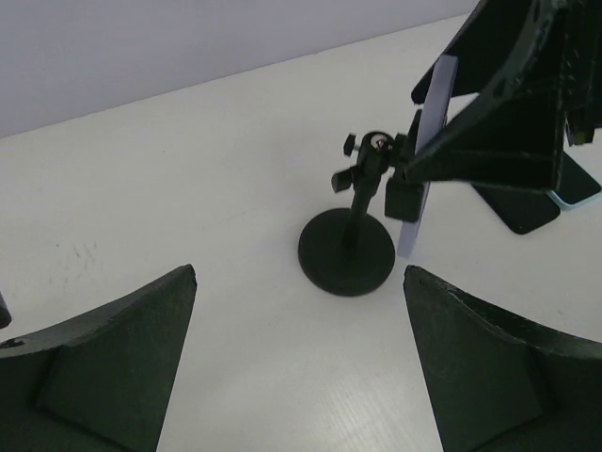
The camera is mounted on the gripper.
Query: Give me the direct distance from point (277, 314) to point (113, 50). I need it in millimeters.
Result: Just about 408 mm.
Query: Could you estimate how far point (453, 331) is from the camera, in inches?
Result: It's roughly 4 in from the lens.
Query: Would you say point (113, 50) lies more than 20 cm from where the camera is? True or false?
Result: True.
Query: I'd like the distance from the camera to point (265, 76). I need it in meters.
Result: 0.60 m or so.
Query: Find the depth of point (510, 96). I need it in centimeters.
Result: It's about 16 cm away.
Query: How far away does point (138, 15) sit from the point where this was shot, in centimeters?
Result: 47 cm, roughly.
